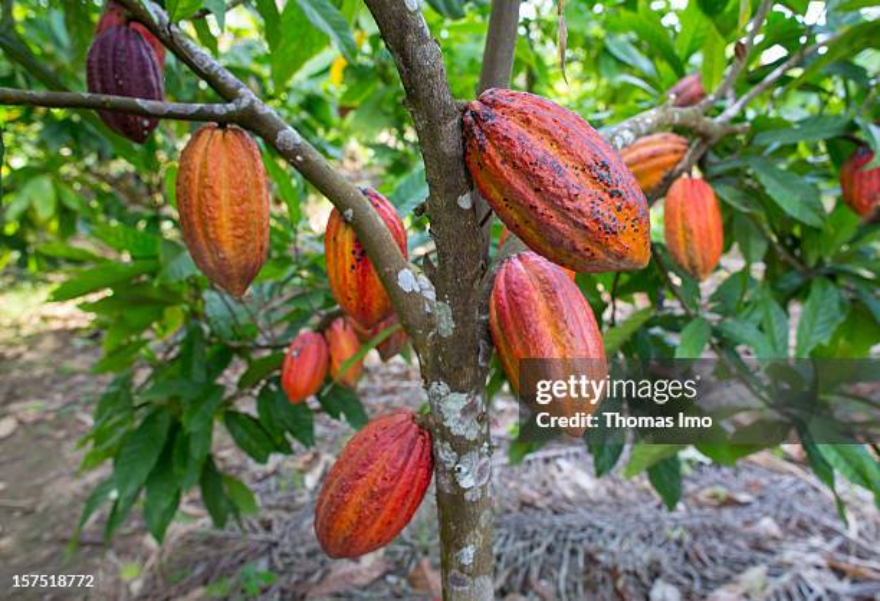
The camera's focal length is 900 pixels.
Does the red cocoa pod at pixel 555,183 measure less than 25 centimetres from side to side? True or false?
True.

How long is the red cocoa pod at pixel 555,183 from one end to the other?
21.0 centimetres.

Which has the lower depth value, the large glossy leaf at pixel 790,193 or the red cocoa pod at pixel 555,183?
The red cocoa pod.

